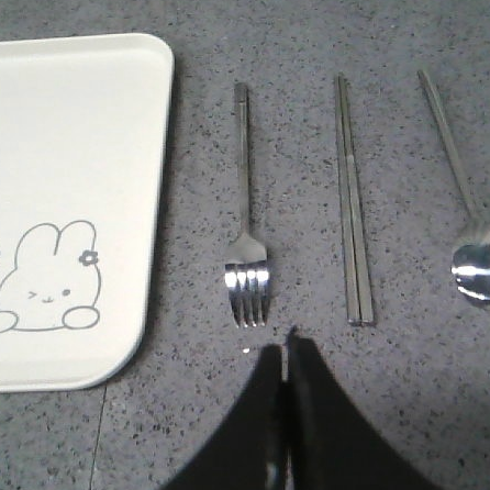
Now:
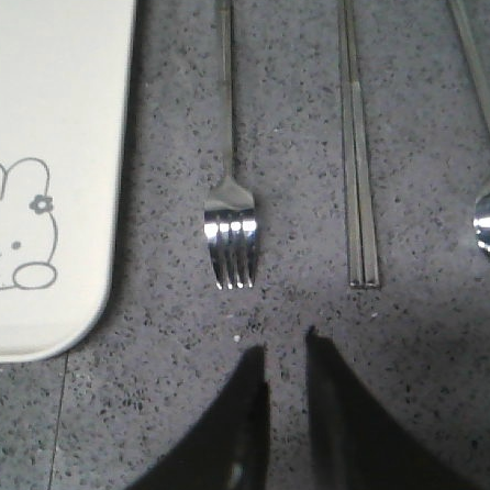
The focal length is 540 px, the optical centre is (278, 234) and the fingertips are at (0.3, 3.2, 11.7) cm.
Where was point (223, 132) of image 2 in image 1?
[240, 197]
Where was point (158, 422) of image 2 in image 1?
[184, 444]
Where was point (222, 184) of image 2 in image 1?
[239, 239]
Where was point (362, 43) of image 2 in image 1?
[355, 125]
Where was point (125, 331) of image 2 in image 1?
[156, 364]
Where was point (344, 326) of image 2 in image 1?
[344, 359]
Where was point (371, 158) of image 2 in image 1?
[365, 217]
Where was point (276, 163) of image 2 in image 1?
[284, 221]
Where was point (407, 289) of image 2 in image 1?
[398, 326]
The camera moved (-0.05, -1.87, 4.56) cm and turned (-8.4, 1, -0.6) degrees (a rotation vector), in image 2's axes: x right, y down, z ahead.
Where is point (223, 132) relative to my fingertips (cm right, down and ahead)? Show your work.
Match in image 1: (240, 197)
Lens distortion: small, but the parallax is too slight for a reliable depth
Estimated depth ~ 28.4 cm
Right of the camera = (x - centre x) * depth / focal length = (223 - 278) * 28.4 / 540 = -2.9 cm
Down from the camera = (y - centre y) * depth / focal length = (132 - 234) * 28.4 / 540 = -5.4 cm
From the fingertips = (right, down, depth) - fingertips = (-2.9, -5.4, 28.4) - (0.3, 3.2, 11.7) = (-3.2, -8.6, 16.7) cm
Between the fingers? no
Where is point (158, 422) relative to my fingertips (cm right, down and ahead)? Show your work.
Match in image 1: (184, 444)
Lens distortion: small
Corrected for the turn = (184, 444) rotated by (8.4, -1, 0.6) degrees = (177, 357)
Parallax in y = 357 - 422 = -65 px
Pixels from centre = 357 - 234 = 123 px
Depth = (focal length * move down - pixels from centre * move ahead) / parallax = (540 * (-1.87) - 123 * 4.56) / (-65) = (-1009.8 - 560.88) / (-65) = -1570.68 / (-65) = 24.2 cm
Right of the camera = (x - centre x) * depth / focal length = (158 - 278) * 24.2 / 540 = -5.4 cm
Down from the camera = (y - centre y) * depth / focal length = (422 - 234) * 24.2 / 540 = 8.4 cm
From the fingertips = (right, down, depth) - fingertips = (-5.4, 8.4, 24.2) - (0.3, 3.2, 11.7) = (-5.7, 5.2, 12.5) cm
Between the fingers? no
